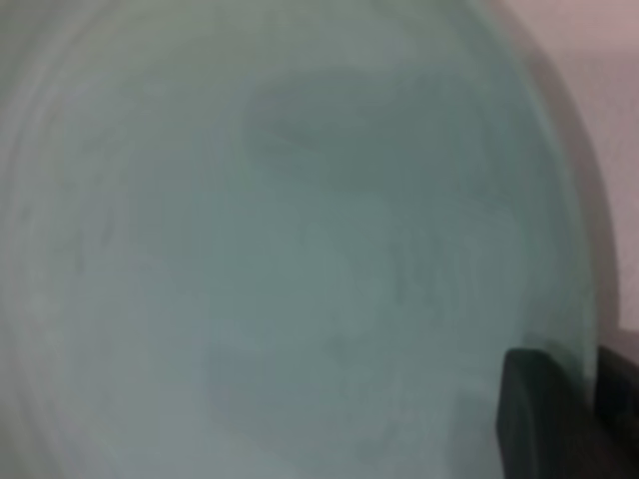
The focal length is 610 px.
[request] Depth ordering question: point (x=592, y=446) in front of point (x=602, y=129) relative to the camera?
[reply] Yes.
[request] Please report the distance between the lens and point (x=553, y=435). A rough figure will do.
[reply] Its depth is about 0.09 m.
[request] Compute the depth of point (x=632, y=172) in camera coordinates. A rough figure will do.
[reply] Approximately 0.12 m.
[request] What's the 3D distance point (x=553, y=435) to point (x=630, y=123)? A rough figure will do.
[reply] About 0.07 m apart.
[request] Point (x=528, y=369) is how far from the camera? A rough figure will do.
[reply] 0.11 m from the camera.
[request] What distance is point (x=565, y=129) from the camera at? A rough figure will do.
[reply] About 0.13 m from the camera.
